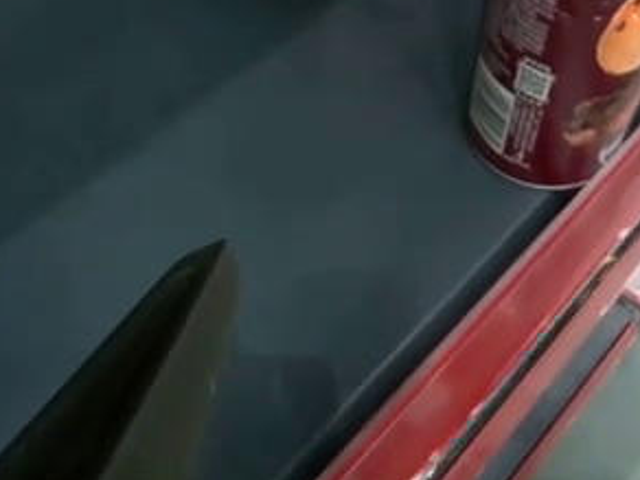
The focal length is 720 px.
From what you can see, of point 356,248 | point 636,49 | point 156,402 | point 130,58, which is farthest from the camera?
point 130,58

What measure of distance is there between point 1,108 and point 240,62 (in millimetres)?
97

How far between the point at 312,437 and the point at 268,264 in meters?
0.069

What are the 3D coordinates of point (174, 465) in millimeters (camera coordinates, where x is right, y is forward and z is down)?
(-20, 103, 31)

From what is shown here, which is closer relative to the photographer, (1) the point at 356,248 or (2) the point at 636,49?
(2) the point at 636,49

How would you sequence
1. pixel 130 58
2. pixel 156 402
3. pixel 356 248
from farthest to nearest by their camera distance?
pixel 130 58, pixel 356 248, pixel 156 402

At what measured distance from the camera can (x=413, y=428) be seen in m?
0.245

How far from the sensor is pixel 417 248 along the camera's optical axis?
0.273m

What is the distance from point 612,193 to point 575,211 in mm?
26

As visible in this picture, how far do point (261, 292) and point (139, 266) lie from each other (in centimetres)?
4.7

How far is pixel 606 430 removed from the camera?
115.8cm

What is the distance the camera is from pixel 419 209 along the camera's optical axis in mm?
283

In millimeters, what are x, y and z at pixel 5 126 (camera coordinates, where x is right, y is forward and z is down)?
(-123, 324, -45)

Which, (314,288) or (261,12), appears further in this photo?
(261,12)

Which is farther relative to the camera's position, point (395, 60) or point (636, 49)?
point (395, 60)

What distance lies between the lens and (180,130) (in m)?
0.315

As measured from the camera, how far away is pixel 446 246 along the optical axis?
272 millimetres

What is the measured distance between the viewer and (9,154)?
31.6cm

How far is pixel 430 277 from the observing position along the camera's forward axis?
26.6cm

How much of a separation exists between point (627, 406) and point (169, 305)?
48.60 inches

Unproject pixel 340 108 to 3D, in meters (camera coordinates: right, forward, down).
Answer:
(0.010, 0.314, -0.055)

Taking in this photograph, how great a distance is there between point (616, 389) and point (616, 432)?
8.1 centimetres

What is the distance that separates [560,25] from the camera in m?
0.227
